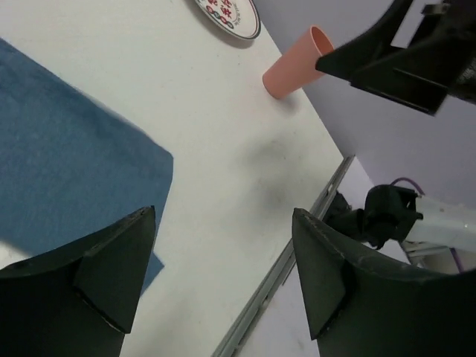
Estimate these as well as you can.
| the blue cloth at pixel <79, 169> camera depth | 28.7 centimetres |
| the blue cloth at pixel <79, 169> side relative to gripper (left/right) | Left |
